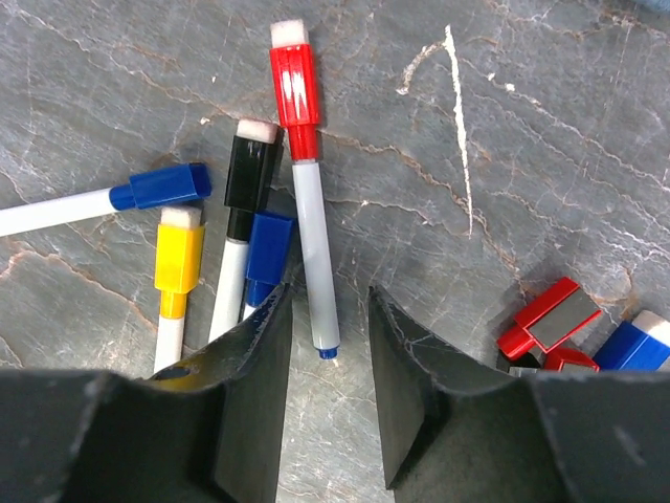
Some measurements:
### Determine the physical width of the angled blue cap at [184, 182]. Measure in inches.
~0.5 in

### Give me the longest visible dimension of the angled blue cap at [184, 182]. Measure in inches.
~1.4 in

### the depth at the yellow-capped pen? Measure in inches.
~5.5 in

